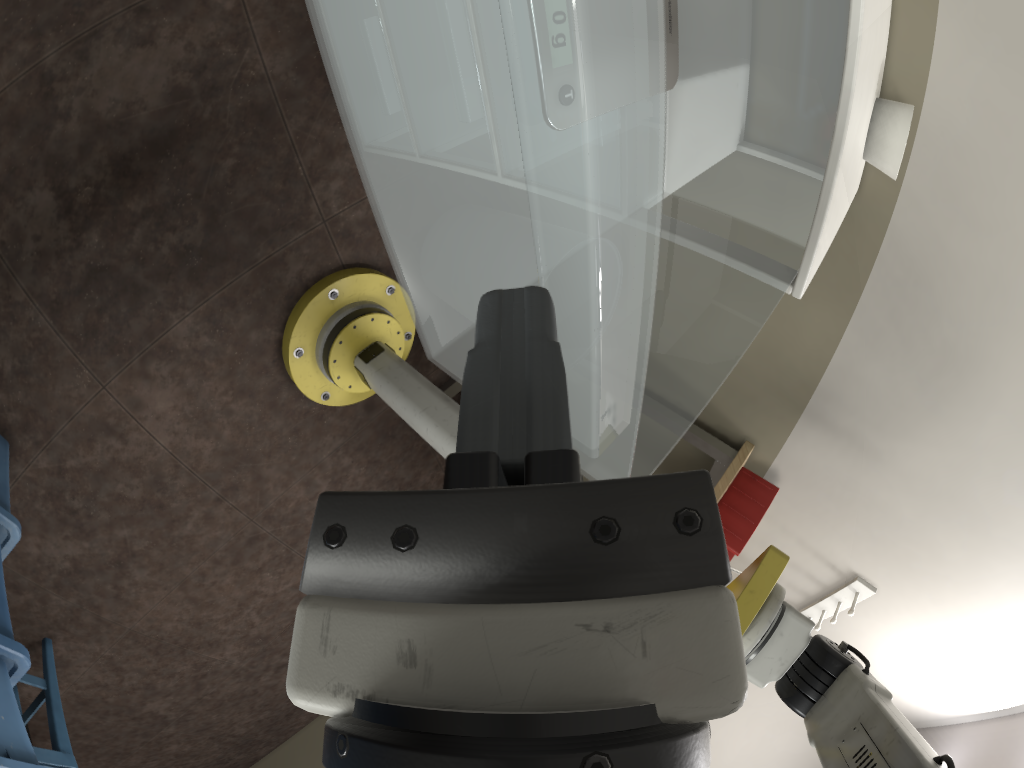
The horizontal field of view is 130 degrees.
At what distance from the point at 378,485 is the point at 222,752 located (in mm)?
1977

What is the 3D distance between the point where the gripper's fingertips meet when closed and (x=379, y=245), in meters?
0.993

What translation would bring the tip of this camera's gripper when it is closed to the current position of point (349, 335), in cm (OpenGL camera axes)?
(-36.3, 8.7, -82.6)

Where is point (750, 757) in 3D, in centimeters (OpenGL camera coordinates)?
(127.0, -198.8, -157.0)

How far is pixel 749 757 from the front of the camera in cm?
157.1

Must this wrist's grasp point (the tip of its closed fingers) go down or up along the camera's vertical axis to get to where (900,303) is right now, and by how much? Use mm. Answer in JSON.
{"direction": "up", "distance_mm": 122}

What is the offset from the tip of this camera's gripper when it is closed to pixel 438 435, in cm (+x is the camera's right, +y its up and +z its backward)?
(-13.8, -11.7, -69.3)

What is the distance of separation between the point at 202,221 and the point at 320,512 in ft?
2.914

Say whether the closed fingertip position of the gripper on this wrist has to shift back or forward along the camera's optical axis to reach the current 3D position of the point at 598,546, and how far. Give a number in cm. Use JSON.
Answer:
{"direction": "back", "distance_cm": 6.6}

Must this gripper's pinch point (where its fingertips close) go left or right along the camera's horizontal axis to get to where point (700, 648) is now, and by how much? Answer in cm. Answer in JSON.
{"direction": "right", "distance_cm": 2.4}

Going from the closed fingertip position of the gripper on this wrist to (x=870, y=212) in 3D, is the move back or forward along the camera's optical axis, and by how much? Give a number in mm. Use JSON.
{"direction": "forward", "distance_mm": 413}

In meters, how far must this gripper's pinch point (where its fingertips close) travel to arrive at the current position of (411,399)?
0.780

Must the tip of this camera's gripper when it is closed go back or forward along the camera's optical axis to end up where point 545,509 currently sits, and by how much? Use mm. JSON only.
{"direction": "back", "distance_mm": 60}

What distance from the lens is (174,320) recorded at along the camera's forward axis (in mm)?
725

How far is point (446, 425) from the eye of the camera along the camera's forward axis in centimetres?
82.7

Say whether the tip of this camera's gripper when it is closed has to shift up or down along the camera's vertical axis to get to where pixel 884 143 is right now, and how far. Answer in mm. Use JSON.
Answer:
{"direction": "up", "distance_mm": 287}

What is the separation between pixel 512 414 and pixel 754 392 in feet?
3.586

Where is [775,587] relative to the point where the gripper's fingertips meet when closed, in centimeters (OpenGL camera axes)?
(30.9, -26.1, -30.2)

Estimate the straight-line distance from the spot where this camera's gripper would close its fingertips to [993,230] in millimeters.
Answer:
796

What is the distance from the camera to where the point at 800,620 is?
1.358 feet
